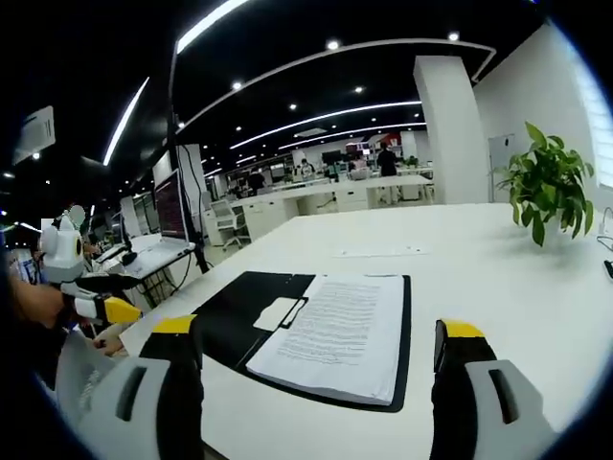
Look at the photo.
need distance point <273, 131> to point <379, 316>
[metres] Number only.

5.91

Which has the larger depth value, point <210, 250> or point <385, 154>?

point <385, 154>

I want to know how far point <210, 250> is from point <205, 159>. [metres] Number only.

3.37

